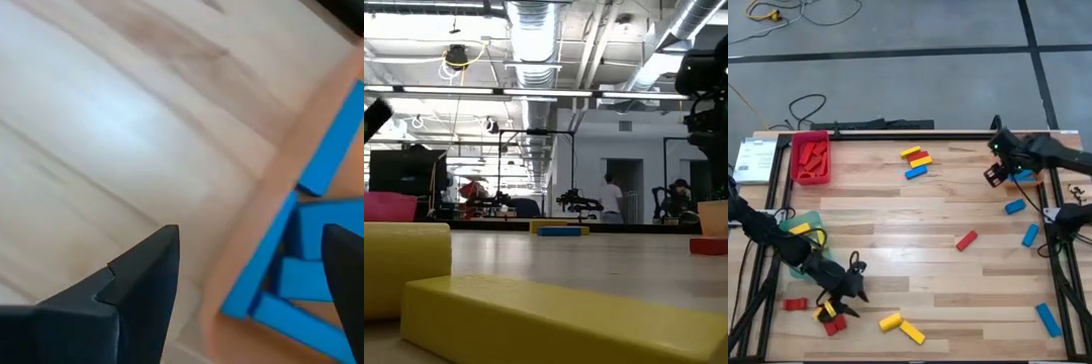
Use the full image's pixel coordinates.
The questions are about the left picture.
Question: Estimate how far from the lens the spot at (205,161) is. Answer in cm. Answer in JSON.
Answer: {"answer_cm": 19.7}

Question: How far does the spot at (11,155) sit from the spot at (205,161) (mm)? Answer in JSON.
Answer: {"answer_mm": 106}

